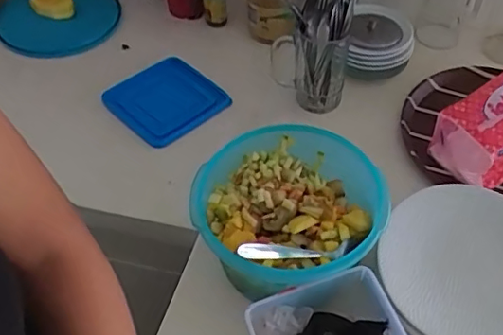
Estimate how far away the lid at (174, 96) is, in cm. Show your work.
Edges: (101, 96), (232, 103)
Real size ≈ 19.1 cm
Apparent size = √((232 − 101)² + (103 − 96)²) = 131 px
Focal length ≈ 550 px
Depth = focal length × real size / apparent size = 550 × 19.1 / 131 = 80.2 cm
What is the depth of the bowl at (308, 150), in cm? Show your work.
Edges: (189, 211), (390, 211)
Real size ≈ 22.3 cm
Apparent size = 390 − 189 = 201 px
Depth = focal length × real size / apparent size = 550 × 22.3 / 201 = 61.0 cm
